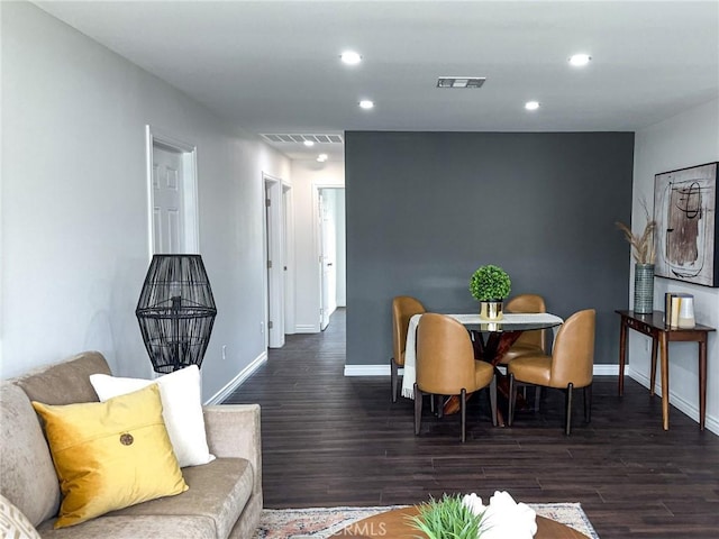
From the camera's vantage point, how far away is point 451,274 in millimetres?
5531

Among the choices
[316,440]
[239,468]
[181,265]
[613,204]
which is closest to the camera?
[239,468]

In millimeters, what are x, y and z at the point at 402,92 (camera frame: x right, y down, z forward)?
(297, -1216, 3816)

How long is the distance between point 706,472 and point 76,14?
4.13 meters

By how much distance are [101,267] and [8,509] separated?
1.59 m

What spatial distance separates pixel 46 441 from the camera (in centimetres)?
188

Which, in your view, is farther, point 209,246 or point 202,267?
point 209,246

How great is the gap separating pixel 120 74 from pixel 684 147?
4.16 meters

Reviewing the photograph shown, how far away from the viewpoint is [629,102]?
4121 millimetres

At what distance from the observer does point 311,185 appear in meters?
7.94

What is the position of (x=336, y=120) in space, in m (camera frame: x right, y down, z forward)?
(-0.20, -1.29, 4.81)

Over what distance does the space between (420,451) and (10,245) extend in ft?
8.63

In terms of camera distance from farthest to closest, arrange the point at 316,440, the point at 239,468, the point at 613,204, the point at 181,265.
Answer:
the point at 613,204
the point at 316,440
the point at 181,265
the point at 239,468

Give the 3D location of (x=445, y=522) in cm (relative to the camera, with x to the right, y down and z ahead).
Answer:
(23, 67, 148)

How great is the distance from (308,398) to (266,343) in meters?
1.68

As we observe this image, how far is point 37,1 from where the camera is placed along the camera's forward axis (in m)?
2.27

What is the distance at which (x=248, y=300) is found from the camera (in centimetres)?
557

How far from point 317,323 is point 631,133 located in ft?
15.5

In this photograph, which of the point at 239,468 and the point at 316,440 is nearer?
the point at 239,468

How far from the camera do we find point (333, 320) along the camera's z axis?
9328mm

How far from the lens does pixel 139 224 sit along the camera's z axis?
10.5 ft

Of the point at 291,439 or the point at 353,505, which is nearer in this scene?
the point at 353,505

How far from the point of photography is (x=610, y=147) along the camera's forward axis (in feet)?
17.9
